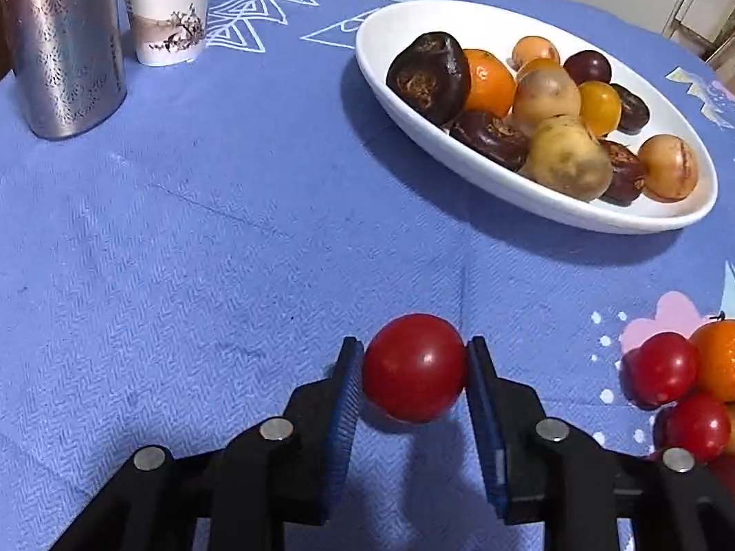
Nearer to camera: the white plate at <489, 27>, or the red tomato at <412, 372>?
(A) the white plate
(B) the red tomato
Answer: (B)
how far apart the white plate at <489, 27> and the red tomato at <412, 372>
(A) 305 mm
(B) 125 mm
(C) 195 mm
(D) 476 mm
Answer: (A)
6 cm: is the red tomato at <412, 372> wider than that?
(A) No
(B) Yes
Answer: (A)
